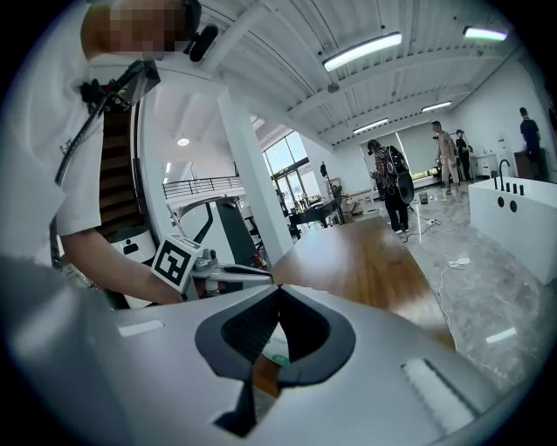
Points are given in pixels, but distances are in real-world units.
Input: Distance from the point at (349, 125) to the point at (250, 264)?
Output: 4.60 m
Input: please estimate depth for the point at (381, 284)
Output: 0.28 m
Input: Give me the range from the camera to the point at (244, 116).
Output: 1.22 m
Input: Looking at this photo, what's the depth of the point at (349, 128)?
Output: 3.35 m
